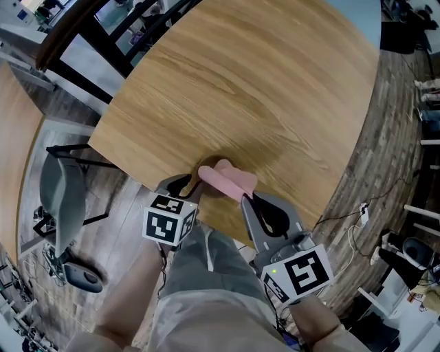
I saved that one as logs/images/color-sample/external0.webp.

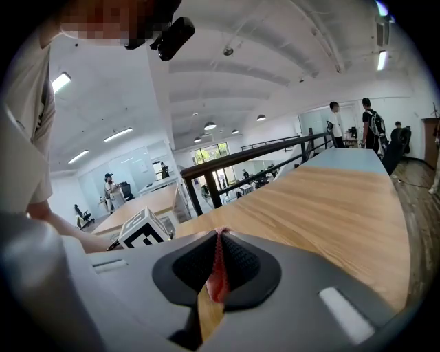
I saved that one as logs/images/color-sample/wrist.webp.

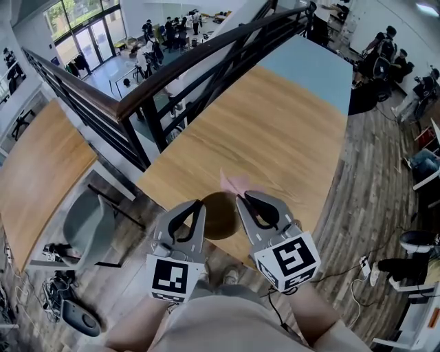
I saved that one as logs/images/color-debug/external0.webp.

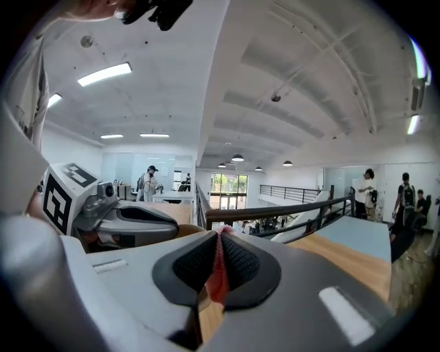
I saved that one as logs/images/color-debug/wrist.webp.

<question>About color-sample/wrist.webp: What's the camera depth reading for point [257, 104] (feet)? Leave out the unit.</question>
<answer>18.8</answer>
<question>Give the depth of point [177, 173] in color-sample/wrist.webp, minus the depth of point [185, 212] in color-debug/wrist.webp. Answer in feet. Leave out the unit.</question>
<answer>12.5</answer>
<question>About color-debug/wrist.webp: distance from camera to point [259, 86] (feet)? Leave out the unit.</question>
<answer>7.3</answer>
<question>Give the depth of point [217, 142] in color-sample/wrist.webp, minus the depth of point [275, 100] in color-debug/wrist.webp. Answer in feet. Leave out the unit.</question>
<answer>19.8</answer>
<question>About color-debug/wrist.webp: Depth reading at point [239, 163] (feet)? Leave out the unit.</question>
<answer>25.0</answer>
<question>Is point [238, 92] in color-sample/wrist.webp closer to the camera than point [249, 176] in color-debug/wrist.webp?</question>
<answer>yep</answer>
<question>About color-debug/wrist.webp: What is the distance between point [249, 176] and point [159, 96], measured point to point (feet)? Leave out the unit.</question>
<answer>24.5</answer>
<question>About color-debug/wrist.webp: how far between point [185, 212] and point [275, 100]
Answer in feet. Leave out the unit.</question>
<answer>8.7</answer>
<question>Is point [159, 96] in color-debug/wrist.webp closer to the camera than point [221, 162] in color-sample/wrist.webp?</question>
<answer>nope</answer>
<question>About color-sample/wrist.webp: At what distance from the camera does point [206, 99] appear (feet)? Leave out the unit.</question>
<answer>13.5</answer>
